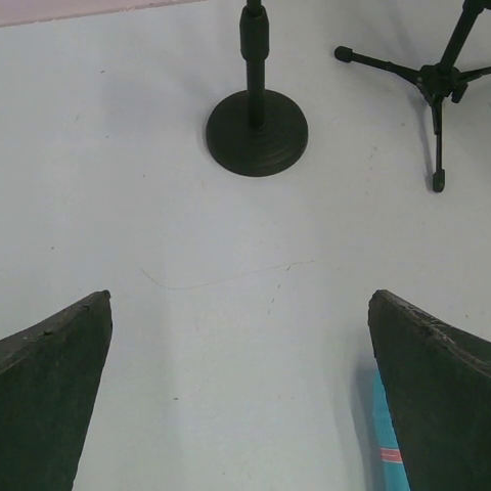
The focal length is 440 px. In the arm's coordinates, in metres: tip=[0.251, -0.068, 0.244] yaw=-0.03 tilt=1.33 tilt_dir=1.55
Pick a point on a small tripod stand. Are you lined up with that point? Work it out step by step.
Small tripod stand: at (441, 82)
Where the gripper would land, going straight down: (256, 396)
Offset right in the image ≈ 0.204 m
Offset up in the image ≈ 0.312 m
Image right, in the arm's axes = (cos(yaw), sin(yaw)) = (cos(-0.03), sin(-0.03)) = (1.000, -0.030)
Image up, in the arm's axes = (-sin(yaw), cos(yaw)) = (0.030, 1.000)
Move = offset right · image right + offset up · image up = 0.204 · (1.000, -0.030) + 0.312 · (0.030, 1.000) = (0.213, 0.306) m
Goal = tip + move = (0.251, -0.068) + (0.213, 0.306) = (0.464, 0.238) m
Distance to move = √(0.213² + 0.306²) = 0.373 m
Lined up (within 0.02 m)? 0.373 ≥ 0.02, so no
